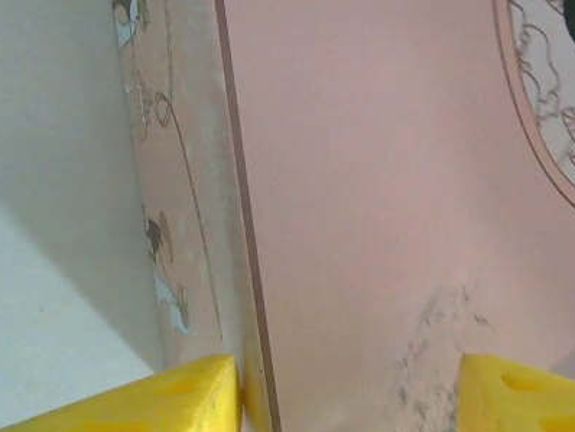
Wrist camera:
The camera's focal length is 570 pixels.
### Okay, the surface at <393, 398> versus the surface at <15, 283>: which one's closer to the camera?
surface at <393, 398>

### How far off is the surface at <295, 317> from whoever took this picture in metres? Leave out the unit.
0.093

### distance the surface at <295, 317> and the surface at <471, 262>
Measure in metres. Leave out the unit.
0.039

